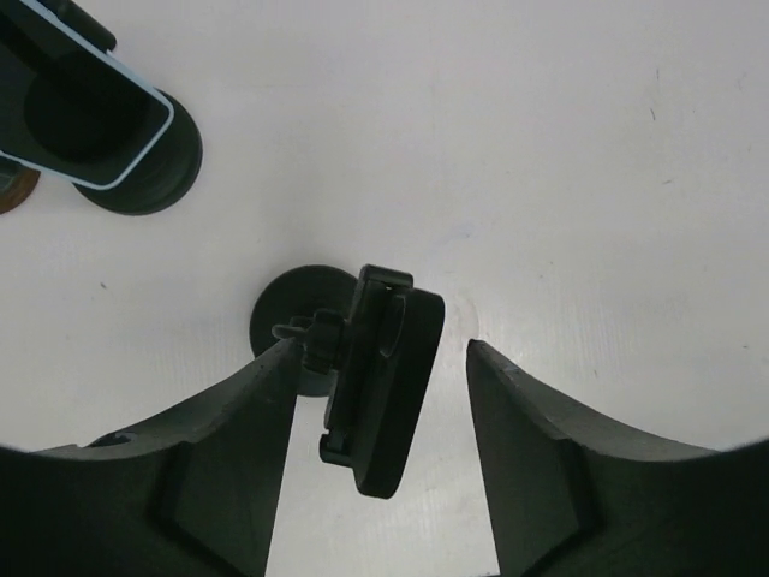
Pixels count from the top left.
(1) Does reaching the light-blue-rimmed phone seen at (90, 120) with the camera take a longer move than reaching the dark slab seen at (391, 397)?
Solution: yes
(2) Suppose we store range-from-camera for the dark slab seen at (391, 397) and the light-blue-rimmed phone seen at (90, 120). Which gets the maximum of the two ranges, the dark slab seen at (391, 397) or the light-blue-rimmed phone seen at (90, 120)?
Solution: the light-blue-rimmed phone
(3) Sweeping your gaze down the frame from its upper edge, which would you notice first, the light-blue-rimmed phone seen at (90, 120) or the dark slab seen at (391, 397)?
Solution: the light-blue-rimmed phone
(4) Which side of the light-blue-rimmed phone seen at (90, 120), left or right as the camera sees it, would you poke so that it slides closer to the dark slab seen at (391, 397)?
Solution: left
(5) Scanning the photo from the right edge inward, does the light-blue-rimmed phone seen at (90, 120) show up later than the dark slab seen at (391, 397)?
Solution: yes
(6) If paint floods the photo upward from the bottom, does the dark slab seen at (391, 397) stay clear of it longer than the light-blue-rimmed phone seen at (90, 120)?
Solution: no
